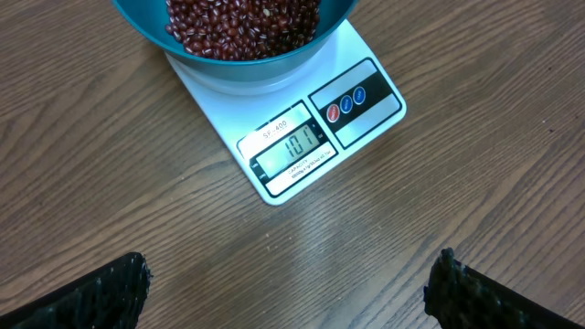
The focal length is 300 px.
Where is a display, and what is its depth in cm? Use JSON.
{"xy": [285, 153], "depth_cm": 24.6}
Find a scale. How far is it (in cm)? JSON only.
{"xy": [295, 120], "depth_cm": 24.9}
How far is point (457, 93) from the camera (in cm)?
28.6
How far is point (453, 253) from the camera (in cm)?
26.2
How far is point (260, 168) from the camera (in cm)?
24.3
